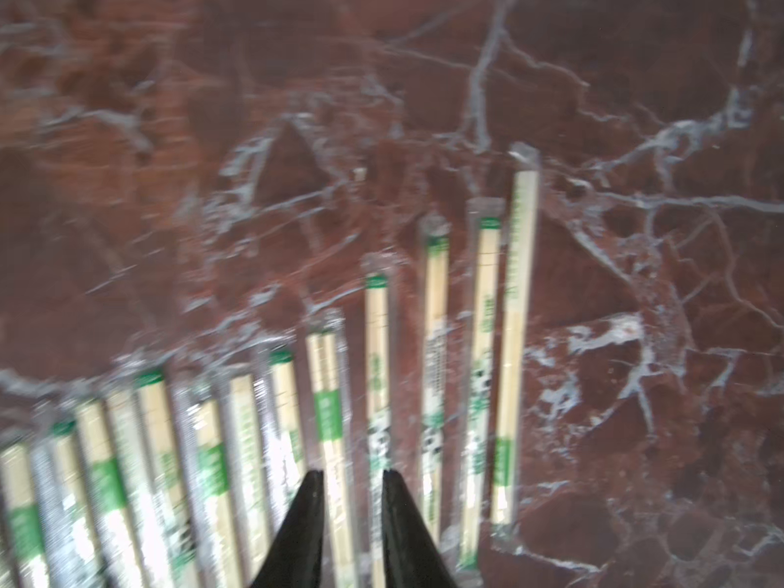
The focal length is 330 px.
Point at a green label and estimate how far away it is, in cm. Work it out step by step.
Position in the image: (326, 399)
Edge pixels: (326, 390), (331, 440)
Apparent span = √((331 − 326)² + (440 − 390)²) = 50 px
True span ≈ 2.7 cm
Distance from the camera = focal length × true span / apparent span = 330 × 2.7 / 50 = 17.8 cm
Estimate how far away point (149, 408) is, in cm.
17.9
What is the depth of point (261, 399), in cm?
18.5
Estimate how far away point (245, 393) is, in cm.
18.3
